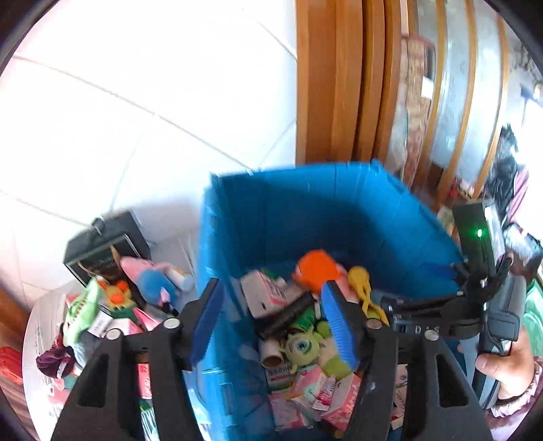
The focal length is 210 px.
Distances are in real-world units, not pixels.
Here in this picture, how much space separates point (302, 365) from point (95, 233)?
64.4cm

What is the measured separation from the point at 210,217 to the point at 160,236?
501 millimetres

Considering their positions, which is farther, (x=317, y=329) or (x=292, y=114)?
(x=292, y=114)

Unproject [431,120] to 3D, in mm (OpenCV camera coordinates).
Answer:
(948, -636, 822)

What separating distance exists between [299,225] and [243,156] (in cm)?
32.6

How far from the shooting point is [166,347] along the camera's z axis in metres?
0.060

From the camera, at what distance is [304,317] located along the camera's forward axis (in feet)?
1.348

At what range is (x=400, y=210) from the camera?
1.257ft

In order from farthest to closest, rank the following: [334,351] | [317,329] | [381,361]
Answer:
[317,329]
[334,351]
[381,361]

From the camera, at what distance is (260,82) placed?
542 millimetres

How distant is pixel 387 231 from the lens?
1.428 feet

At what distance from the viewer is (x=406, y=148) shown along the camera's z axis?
0.846 m

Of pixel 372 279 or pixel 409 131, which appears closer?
pixel 372 279

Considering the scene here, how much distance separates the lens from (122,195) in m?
0.532

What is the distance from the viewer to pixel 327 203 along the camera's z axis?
1.684 feet

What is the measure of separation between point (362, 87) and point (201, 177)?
66.4 centimetres

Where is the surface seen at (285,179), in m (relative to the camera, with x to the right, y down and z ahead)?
(0.035, -0.109, 0.453)
